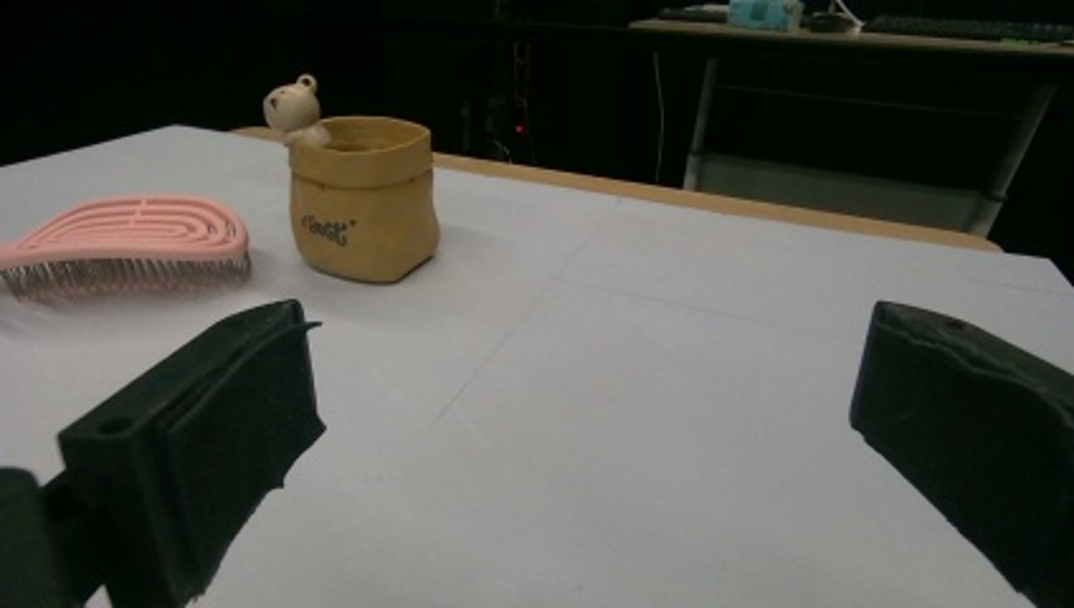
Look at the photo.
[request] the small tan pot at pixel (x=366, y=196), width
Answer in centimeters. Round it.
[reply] Probably around 8 cm.
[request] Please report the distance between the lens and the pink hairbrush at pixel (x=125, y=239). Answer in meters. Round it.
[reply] About 0.29 m from the camera.
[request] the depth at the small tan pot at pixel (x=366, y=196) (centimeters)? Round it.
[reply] Roughly 28 cm.
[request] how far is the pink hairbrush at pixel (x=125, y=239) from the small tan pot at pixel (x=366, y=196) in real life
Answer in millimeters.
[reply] Around 129 mm, point to point.
